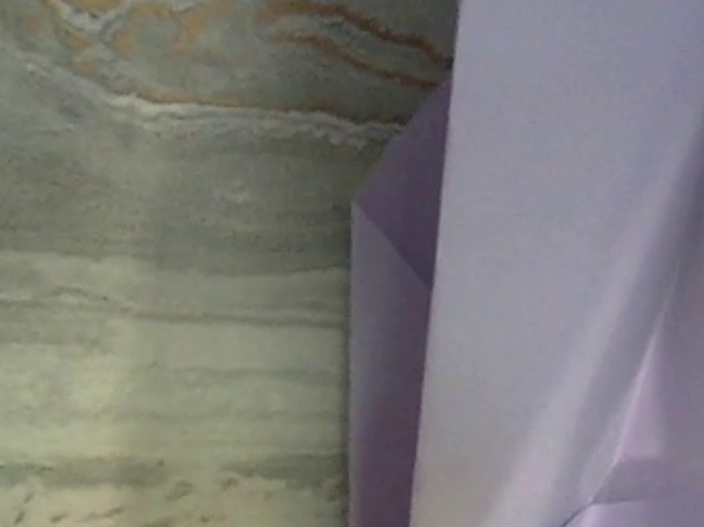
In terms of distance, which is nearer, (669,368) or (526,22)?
(526,22)

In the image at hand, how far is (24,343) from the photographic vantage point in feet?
0.25

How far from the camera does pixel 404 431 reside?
0.09 meters

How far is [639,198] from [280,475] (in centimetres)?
4.9

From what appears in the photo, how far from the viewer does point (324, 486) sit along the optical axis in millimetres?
91

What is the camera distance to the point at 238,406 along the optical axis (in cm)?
8.6

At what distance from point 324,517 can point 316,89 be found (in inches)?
1.83

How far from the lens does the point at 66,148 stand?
0.08 metres

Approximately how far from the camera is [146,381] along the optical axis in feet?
0.27

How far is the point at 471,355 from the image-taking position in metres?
0.08

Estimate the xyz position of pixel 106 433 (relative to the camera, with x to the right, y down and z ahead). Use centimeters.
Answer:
(-2.4, 1.7, 8.0)

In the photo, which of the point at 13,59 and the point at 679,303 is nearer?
the point at 13,59

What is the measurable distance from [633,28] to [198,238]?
0.05 metres

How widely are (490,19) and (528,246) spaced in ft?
0.07

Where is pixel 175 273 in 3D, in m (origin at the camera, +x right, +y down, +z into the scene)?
(-0.017, 0.001, 0.082)

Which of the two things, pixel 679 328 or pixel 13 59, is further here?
pixel 679 328

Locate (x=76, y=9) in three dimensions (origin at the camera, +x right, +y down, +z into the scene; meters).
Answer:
(-0.024, -0.022, 0.077)

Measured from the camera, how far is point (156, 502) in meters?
0.08

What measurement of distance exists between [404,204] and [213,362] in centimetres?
2.7

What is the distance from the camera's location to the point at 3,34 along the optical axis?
0.07m

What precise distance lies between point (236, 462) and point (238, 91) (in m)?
0.04
